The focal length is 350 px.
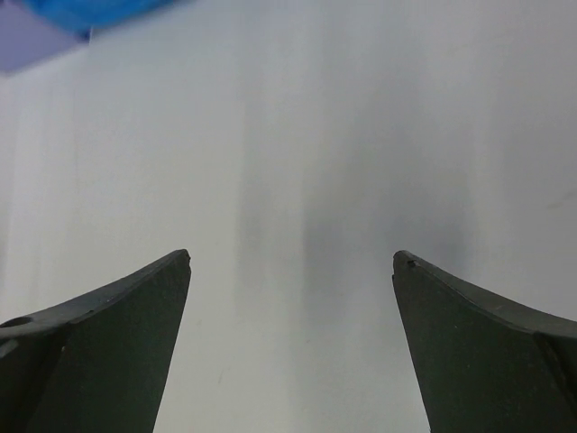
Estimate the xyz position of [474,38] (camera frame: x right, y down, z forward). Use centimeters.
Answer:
(10.9, -10.2, 20.4)

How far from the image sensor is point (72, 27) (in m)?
0.359

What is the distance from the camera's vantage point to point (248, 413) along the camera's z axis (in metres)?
0.240

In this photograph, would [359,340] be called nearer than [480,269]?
No

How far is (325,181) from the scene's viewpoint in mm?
233

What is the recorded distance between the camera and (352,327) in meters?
0.215

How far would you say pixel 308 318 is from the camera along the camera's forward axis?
22.8cm

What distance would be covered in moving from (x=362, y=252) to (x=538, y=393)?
156 millimetres

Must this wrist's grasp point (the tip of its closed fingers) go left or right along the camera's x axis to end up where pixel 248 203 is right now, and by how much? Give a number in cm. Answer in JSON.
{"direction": "left", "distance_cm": 2.8}

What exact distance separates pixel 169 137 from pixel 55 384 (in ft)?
0.850

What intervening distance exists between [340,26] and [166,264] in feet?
0.674

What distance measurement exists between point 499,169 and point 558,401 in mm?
159

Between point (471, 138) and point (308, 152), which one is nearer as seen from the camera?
point (471, 138)

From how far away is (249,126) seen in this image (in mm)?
265

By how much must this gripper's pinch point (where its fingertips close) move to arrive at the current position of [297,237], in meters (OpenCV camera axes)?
(0.008, -0.001, 0.088)

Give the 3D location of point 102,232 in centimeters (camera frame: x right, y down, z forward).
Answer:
(-17.1, 1.7, 32.3)

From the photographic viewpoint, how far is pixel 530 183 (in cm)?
18.4

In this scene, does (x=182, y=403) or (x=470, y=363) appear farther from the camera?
(x=182, y=403)

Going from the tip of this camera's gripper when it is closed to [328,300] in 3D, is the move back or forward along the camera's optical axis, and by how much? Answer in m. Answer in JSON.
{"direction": "forward", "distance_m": 0.074}

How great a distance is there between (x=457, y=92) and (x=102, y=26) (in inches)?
13.49

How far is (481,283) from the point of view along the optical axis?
0.188 m

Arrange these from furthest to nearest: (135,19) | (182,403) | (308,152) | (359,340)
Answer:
(135,19), (182,403), (308,152), (359,340)

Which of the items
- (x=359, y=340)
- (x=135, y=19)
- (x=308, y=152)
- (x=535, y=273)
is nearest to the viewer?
(x=535, y=273)

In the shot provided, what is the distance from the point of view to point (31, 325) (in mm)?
72

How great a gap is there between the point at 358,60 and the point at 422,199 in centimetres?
10.3

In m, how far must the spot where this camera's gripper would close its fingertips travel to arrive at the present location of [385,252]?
0.086

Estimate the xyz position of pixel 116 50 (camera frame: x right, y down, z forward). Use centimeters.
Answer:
(-16.8, -15.9, 34.5)
